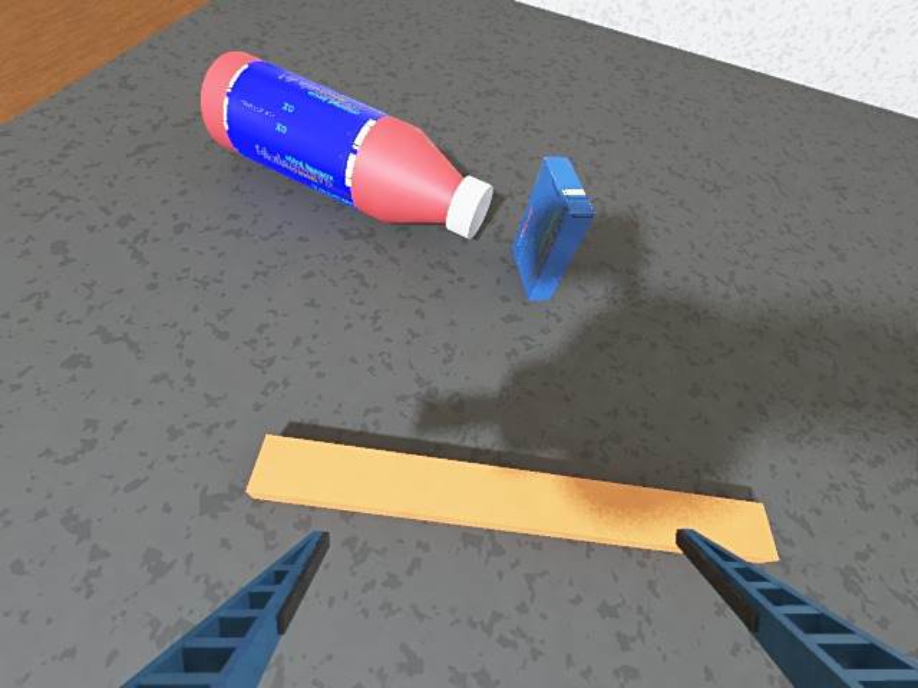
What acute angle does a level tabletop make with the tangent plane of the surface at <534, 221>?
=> 90°
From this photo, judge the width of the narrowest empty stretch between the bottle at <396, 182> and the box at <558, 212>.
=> 0.021 meters
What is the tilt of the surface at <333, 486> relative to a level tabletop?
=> 0°
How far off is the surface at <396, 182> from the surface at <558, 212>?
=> 0.082 meters
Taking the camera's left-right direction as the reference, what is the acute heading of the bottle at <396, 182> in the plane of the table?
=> 26°
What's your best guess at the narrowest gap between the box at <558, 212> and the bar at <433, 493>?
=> 0.098 meters
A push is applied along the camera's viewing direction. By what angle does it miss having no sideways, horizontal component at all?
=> 33°
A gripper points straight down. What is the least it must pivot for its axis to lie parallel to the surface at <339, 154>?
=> 35°
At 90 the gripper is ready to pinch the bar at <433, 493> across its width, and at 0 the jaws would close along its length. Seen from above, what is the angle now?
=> 6°
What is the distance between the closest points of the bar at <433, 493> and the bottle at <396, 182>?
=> 0.119 meters
